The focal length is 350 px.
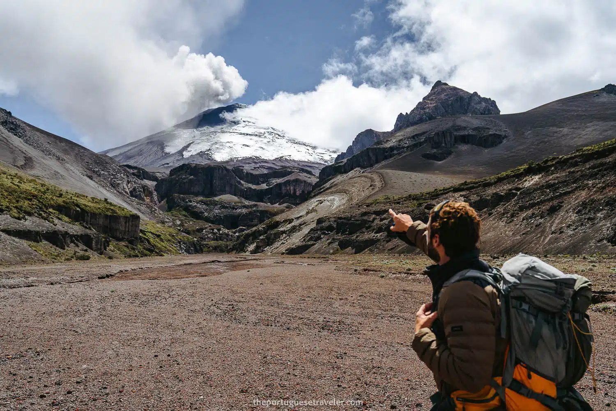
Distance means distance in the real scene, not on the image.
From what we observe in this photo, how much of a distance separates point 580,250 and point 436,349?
101ft

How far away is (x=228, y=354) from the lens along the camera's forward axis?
751 centimetres

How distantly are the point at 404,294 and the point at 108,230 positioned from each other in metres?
62.4

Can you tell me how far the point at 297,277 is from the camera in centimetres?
2359

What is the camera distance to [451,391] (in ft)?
8.11

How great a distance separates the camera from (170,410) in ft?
16.9

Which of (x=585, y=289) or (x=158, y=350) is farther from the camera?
(x=158, y=350)

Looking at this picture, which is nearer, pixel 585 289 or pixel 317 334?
pixel 585 289

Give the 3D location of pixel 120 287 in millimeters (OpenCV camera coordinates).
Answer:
(-9401, 4129, 17531)

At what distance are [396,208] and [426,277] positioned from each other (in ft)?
126

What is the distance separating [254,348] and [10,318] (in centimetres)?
776

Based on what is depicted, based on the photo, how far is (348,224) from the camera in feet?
211

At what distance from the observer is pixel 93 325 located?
31.2 ft

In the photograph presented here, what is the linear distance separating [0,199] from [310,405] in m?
49.8

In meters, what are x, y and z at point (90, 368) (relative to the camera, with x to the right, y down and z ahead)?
(-4.04, 3.03, 6.51)

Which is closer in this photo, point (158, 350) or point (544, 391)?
point (544, 391)

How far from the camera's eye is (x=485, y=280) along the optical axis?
7.38 feet

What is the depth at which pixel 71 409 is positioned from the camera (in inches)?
199

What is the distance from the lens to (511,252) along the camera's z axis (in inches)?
1255

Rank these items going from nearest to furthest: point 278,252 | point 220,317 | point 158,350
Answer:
point 158,350
point 220,317
point 278,252

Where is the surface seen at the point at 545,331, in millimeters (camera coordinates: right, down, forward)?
(1453, 771, 2143)

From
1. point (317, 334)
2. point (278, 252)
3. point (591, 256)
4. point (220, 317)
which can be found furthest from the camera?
point (278, 252)

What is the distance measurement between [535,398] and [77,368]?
24.2 feet
